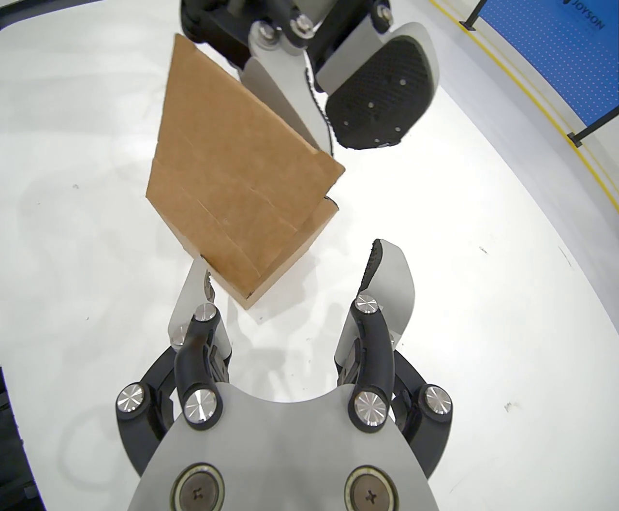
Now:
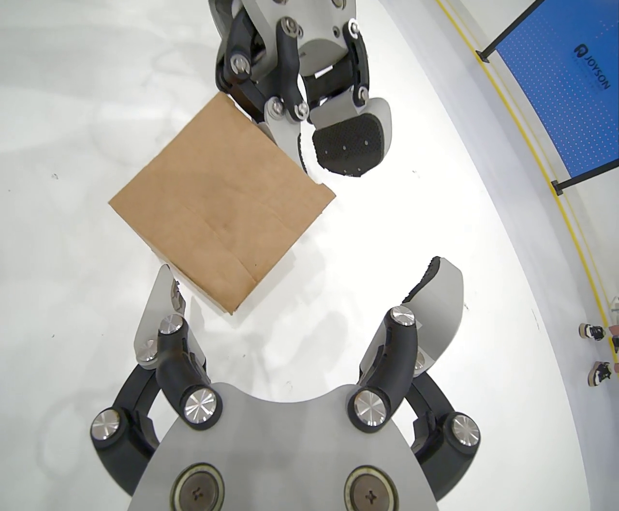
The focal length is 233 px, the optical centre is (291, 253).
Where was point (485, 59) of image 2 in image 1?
[471, 27]
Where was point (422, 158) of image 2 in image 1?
hidden
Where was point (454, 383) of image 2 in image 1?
[484, 326]
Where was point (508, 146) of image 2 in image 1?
[513, 108]
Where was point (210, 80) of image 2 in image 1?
hidden
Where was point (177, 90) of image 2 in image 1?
hidden
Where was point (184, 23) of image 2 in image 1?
[168, 43]
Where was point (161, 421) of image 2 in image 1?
hidden
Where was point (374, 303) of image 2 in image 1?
hidden
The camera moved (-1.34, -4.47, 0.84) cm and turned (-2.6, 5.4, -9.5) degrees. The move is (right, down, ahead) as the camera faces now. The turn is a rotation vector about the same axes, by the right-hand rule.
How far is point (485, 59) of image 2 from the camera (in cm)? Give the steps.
Same point in image 1: (471, 27)
Lens distortion: too large to triangulate
Depth by eye ≈ 189.8 cm
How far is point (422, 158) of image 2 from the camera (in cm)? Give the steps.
Same point in image 1: hidden, so can't triangulate
Depth by eye ≈ 30.4 cm
